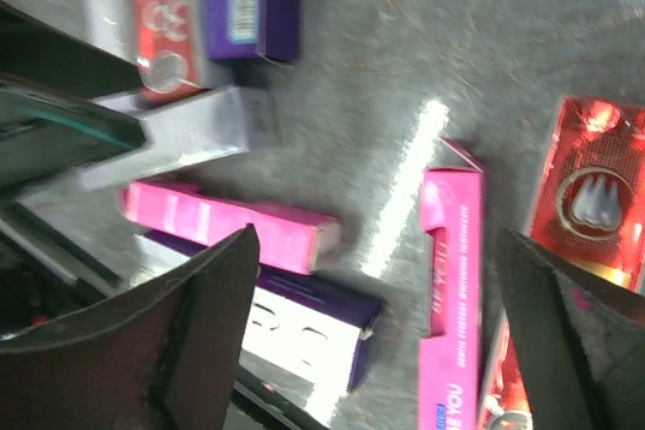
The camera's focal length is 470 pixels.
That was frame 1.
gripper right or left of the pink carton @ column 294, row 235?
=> Right.
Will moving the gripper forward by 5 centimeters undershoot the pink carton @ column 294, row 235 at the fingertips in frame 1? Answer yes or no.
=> Yes.
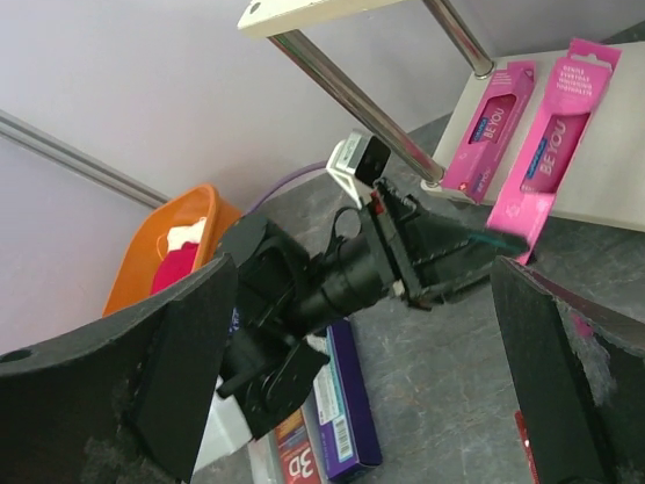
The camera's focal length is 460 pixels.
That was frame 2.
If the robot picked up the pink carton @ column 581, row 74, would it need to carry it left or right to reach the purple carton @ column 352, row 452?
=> Left.
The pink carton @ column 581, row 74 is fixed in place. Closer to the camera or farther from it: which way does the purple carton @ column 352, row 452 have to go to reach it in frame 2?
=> Closer.
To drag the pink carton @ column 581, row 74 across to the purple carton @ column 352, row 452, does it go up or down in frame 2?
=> Down.
